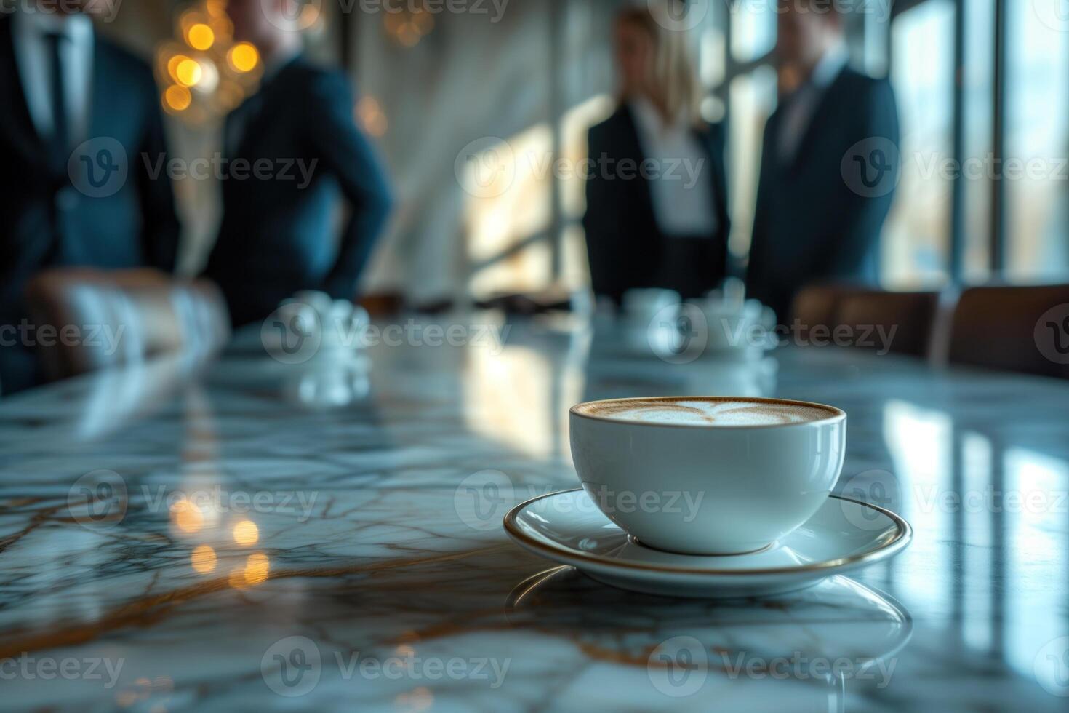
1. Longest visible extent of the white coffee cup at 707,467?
roughly 100 mm
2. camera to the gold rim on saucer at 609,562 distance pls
roughly 506 mm
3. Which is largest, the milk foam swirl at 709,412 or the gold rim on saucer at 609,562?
the gold rim on saucer
